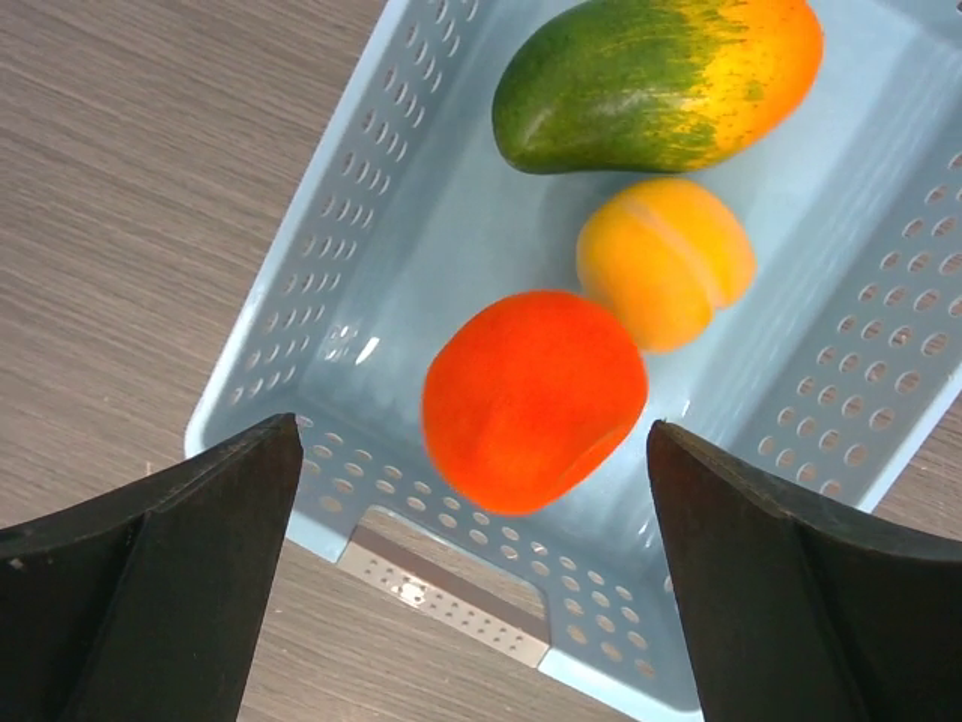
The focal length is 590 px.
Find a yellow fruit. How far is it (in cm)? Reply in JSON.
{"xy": [666, 256], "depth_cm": 20.5}
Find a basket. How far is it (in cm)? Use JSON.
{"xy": [822, 379], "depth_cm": 23.3}
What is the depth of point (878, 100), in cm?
24.1
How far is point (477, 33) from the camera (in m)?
0.233
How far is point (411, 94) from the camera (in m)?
0.211
